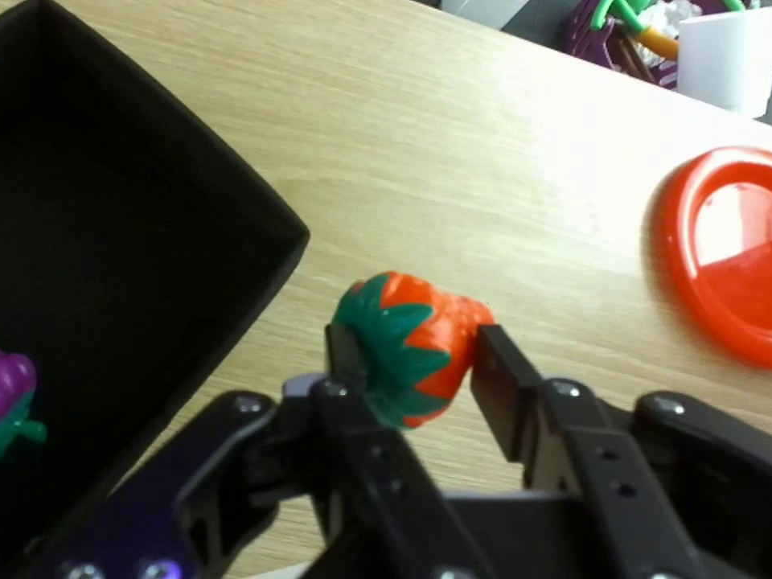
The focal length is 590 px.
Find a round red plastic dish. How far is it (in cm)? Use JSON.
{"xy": [758, 273], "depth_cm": 35.2}
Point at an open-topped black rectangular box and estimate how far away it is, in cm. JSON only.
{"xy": [177, 176], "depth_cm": 25.8}
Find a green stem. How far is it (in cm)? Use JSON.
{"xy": [32, 431], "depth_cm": 21.1}
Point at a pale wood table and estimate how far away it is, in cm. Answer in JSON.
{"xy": [458, 176], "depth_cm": 31.3}
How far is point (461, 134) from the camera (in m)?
0.32
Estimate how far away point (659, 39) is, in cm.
56.3
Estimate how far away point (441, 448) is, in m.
0.28
